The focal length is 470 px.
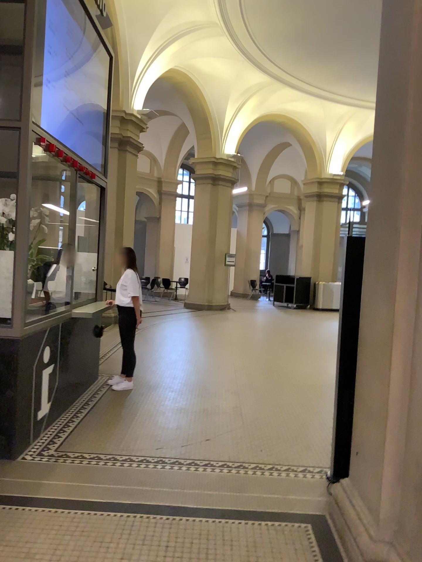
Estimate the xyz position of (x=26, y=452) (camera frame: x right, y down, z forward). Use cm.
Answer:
(-141, 132, 356)

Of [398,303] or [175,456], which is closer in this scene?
[398,303]

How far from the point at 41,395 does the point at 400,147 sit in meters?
3.32

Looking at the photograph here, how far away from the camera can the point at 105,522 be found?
274cm

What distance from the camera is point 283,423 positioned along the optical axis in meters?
4.52

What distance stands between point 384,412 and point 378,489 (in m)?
0.44

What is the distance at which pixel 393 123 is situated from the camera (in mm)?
2363

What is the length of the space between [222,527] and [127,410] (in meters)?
2.11

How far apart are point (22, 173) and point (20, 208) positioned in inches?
10.1

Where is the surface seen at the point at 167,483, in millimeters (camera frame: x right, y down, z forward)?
(-312, 1416, 3248)

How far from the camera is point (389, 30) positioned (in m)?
2.62

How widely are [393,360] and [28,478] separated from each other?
251 cm

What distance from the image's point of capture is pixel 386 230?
2.37m

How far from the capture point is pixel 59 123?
407 centimetres

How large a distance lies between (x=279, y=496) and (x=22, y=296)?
2.33m

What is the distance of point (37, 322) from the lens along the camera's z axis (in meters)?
3.79

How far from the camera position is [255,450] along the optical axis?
390cm

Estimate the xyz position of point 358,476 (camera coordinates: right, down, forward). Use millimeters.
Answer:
(836, 1127, 2672)

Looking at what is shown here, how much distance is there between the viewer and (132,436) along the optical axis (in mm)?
4027
